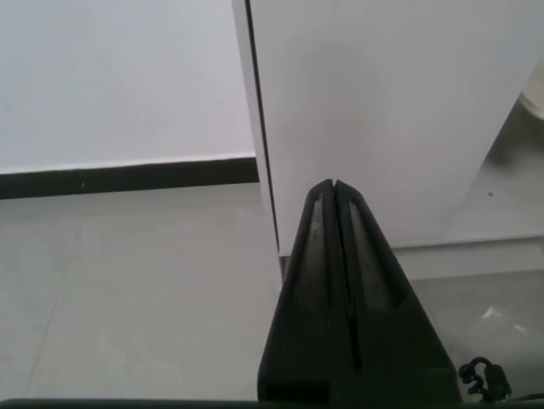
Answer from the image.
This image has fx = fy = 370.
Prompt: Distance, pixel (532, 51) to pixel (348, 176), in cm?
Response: 21.9cm

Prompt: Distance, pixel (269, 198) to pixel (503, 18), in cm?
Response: 30.0cm

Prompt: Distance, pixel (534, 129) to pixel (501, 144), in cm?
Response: 7.9cm

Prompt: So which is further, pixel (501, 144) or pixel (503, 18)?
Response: pixel (501, 144)

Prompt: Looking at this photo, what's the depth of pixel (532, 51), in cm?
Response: 31.9cm

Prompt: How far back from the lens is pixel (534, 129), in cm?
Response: 66.0cm

